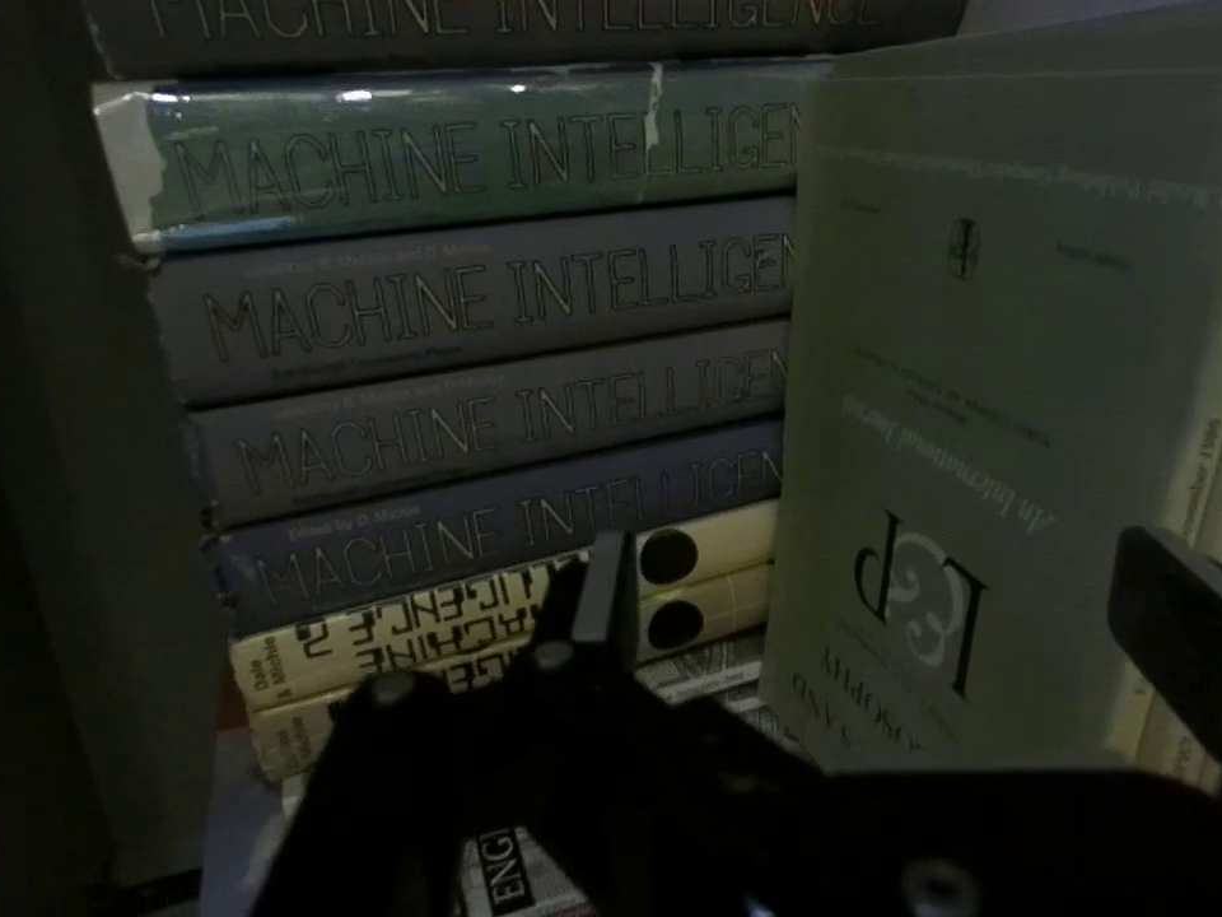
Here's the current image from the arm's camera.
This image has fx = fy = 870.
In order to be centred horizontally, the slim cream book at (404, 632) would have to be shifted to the right.
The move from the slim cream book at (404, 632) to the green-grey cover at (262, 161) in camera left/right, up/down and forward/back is 1.2 cm left, 14.0 cm up and 7.3 cm back.
